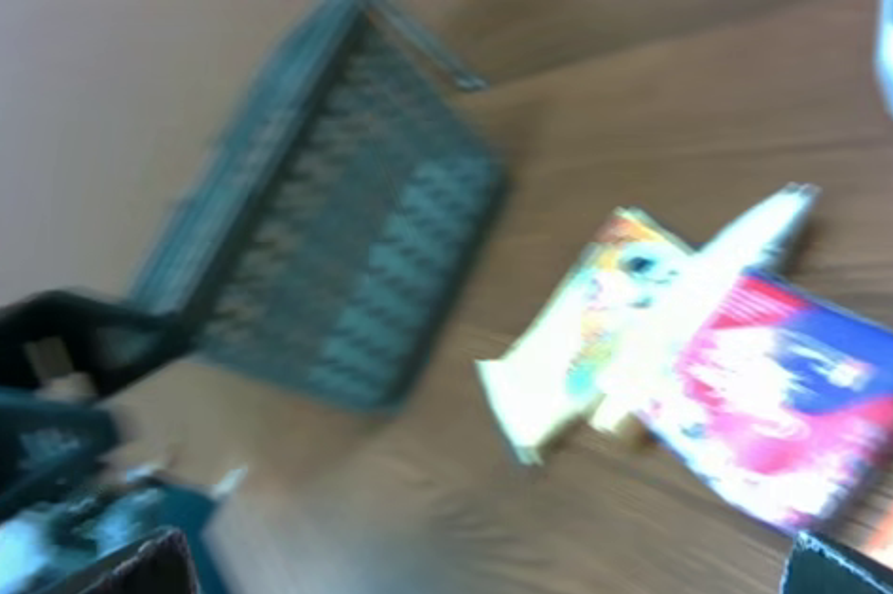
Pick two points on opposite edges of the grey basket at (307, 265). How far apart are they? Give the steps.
Real span ≈ 34.4 cm
Edges: (247, 372), (425, 80)
Span in the image = sqrt((425 - 247)^2 + (372 - 80)^2) = 342 px
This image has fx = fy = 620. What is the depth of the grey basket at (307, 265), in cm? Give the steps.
Depth = focal length * real span / span in the image = 620 * 34.4 / 342 = 62.4 cm
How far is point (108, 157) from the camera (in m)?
0.759
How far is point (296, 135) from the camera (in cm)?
55.2
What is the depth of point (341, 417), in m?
0.794
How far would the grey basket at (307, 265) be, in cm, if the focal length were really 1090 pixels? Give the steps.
Depth = focal length * real span / span in the image = 1090 * 34.4 / 342 = 109.6 cm
